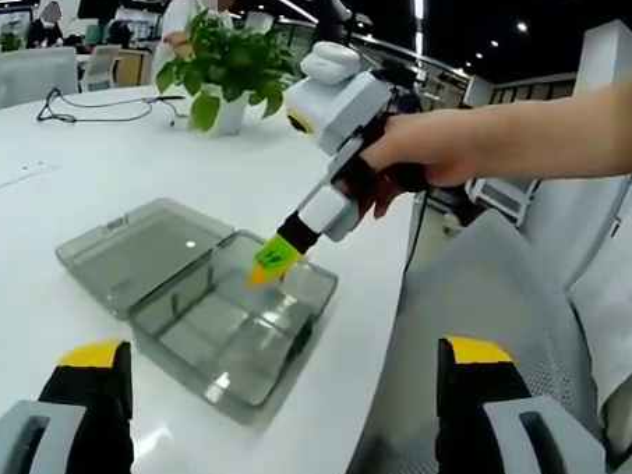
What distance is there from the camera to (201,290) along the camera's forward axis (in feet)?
0.871

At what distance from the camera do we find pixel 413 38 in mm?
4592

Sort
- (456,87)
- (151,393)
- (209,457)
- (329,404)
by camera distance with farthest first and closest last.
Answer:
(456,87) → (329,404) → (151,393) → (209,457)

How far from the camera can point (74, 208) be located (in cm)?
29.1

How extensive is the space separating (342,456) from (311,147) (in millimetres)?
759

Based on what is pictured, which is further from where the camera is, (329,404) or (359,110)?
(329,404)

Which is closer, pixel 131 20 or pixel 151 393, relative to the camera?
pixel 151 393

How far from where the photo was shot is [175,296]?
0.227 meters

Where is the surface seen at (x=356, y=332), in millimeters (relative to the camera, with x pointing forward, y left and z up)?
(296, -44, -100)

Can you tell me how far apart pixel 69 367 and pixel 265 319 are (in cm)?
21.5

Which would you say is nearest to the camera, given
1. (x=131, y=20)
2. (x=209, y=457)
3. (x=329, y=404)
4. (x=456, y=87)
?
(x=209, y=457)

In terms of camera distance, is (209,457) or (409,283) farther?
(409,283)

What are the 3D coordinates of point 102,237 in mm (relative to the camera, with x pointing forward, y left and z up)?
(242, 216, -5)

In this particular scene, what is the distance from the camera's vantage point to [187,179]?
0.449 metres

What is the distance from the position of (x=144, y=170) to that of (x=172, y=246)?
0.239 meters

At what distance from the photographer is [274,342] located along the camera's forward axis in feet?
0.832

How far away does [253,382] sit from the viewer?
212 millimetres

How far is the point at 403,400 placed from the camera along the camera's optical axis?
0.236 metres

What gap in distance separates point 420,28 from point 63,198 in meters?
5.919

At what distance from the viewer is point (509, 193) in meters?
1.969

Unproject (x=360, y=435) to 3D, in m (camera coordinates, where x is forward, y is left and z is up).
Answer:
(0.202, -0.042, -0.165)

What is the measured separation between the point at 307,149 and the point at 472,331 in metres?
0.650

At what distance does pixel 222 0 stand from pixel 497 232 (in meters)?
1.693
